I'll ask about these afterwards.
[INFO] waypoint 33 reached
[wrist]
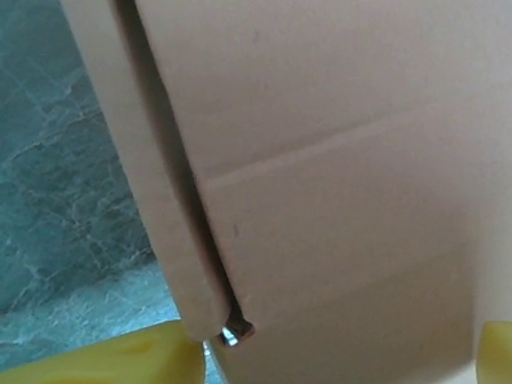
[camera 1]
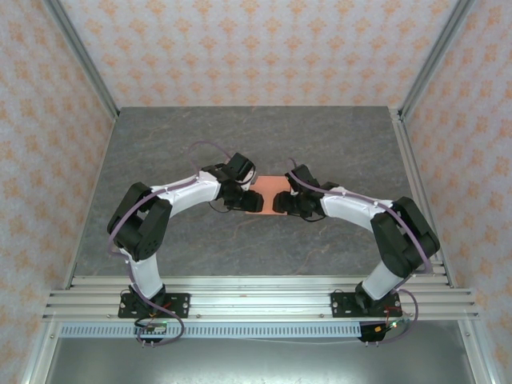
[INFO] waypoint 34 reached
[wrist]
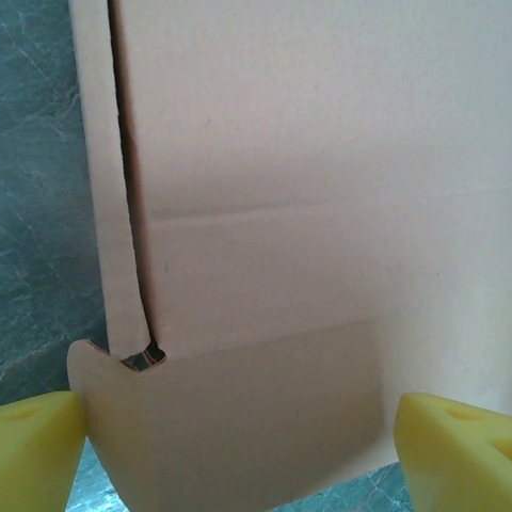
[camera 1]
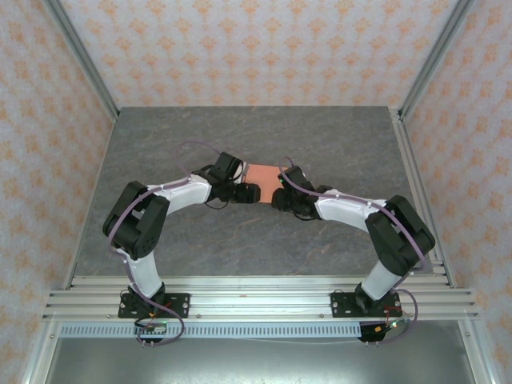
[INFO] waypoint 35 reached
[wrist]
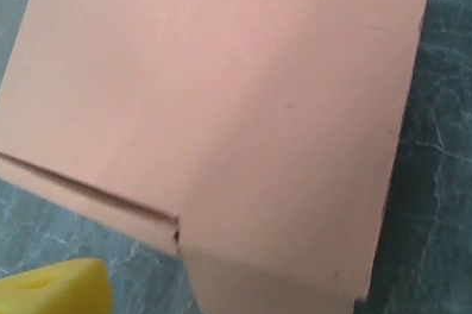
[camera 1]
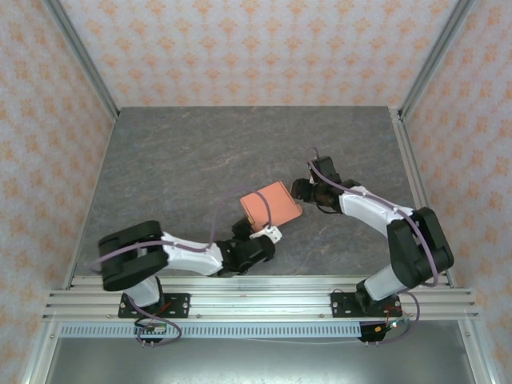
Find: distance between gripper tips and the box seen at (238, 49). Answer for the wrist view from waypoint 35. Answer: Roughly 2.0 inches
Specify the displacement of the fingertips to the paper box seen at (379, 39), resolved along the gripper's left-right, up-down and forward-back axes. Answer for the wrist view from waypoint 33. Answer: 0.2 inches to the right / 2.2 inches up / 0.3 inches forward
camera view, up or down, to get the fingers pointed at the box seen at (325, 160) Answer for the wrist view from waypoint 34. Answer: Up
